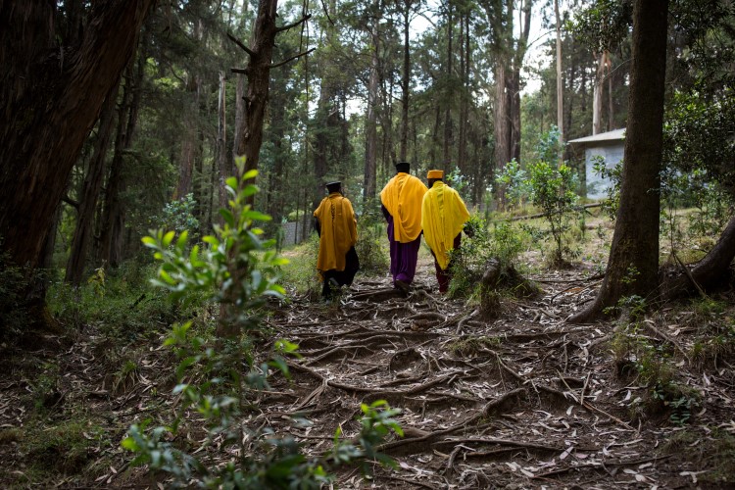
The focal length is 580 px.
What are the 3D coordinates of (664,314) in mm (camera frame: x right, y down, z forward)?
(2948, 685, 5766)

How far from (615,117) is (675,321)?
31.0m

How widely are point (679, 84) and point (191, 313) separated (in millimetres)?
7128

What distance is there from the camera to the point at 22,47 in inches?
244

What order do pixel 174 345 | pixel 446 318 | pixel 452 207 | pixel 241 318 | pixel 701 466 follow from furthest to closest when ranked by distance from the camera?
pixel 452 207
pixel 446 318
pixel 174 345
pixel 701 466
pixel 241 318

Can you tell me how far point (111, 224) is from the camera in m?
12.2

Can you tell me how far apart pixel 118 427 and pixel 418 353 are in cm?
302

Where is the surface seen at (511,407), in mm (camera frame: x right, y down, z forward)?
(1210, 1367, 4902)

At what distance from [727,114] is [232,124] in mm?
24323

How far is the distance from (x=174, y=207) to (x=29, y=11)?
9.92 metres

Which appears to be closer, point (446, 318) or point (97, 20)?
point (97, 20)

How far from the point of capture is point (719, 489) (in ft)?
11.0

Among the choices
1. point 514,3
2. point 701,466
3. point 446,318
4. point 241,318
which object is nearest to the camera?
point 241,318

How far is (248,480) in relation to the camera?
1898mm

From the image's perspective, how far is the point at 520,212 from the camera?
17484mm

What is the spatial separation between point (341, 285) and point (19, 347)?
456 cm

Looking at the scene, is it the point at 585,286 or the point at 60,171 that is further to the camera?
the point at 585,286

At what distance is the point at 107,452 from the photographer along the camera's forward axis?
4.51 meters

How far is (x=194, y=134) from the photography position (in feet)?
46.8

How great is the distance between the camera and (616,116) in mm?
33375

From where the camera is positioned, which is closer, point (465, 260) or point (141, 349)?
point (141, 349)

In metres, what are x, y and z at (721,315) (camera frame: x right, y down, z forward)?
(3.26, 0.64, 5.35)

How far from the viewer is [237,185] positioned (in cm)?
204
